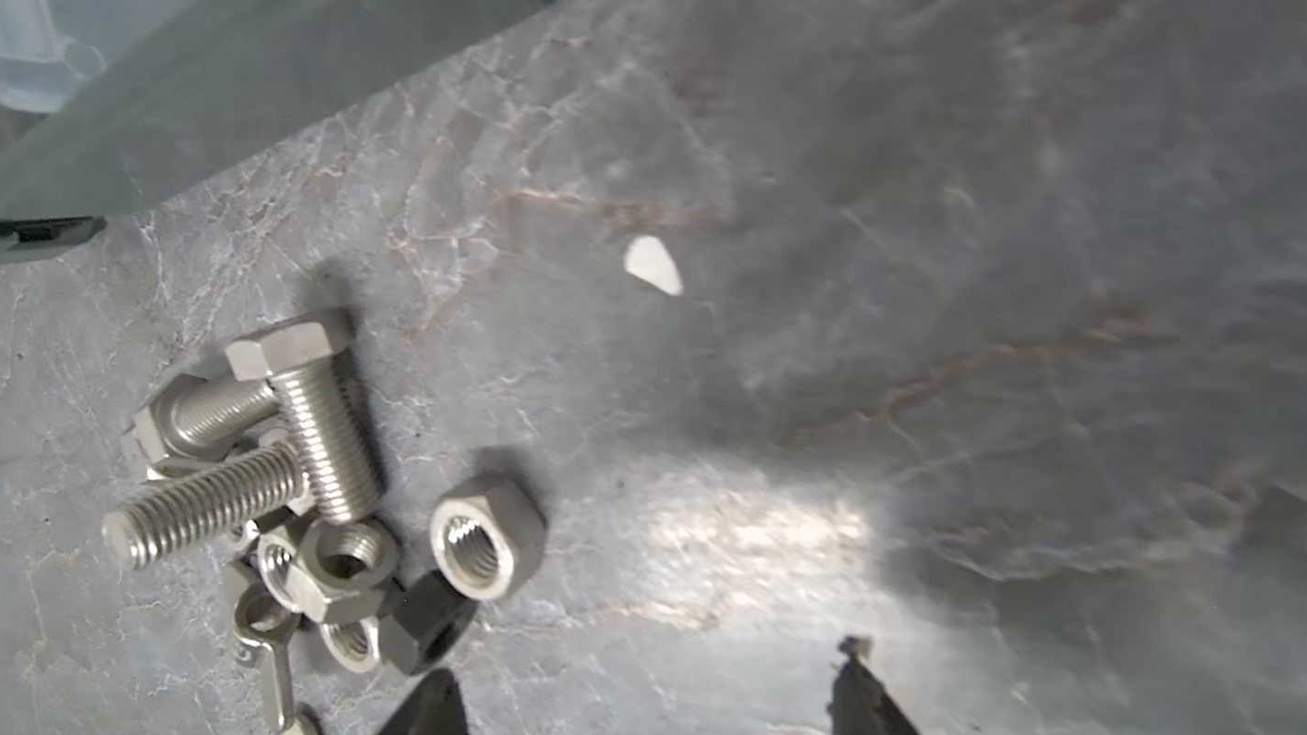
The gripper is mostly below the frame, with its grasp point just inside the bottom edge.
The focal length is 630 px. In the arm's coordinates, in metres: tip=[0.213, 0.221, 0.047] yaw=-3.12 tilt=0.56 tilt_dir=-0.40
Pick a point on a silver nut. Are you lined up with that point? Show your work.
Silver nut: pixel (485, 533)
Where the gripper would land: (728, 574)
Error right in the picture: about -0.059 m
Error up in the picture: about -0.005 m (as if seen from straight overhead; perspective puts the point's pixel above the landing spot)
Picture right, in the arm's axes = (cos(yaw), sin(yaw)) = (cos(-3.12), sin(-3.12)) = (-1.000, -0.022)
Picture up, in the arm's axes = (-sin(yaw), cos(yaw)) = (0.022, -1.000)
Move = error right * picture right + error up * picture up = -0.059 * (-1.000, -0.022) + (-0.005) * (0.022, -1.000) = (0.059, 0.006) m
New position = tip + move = (0.213, 0.221) + (0.059, 0.006) = (0.272, 0.227) m
Length of the move = sqrt(0.059^2 + 0.006^2) = 0.059 m
Lined up (within 0.02 m)? 0.059 >= 0.02, so no
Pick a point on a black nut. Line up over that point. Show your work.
Black nut: pixel (424, 626)
Where the gripper would land: (728, 574)
Error right in the picture: about -0.066 m
Error up in the picture: about -0.022 m
Picture right, in the arm's axes = (cos(yaw), sin(yaw)) = (cos(-3.12), sin(-3.12)) = (-1.000, -0.022)
Picture up, in the arm's axes = (-sin(yaw), cos(yaw)) = (0.022, -1.000)
Move = error right * picture right + error up * picture up = -0.066 * (-1.000, -0.022) + (-0.022) * (0.022, -1.000) = (0.066, 0.023) m
New position = tip + move = (0.213, 0.221) + (0.066, 0.023) = (0.279, 0.244) m
Length of the move = sqrt(0.066^2 + 0.023^2) = 0.070 m
Already lined up (within 0.02 m)? 0.070 >= 0.02, so no
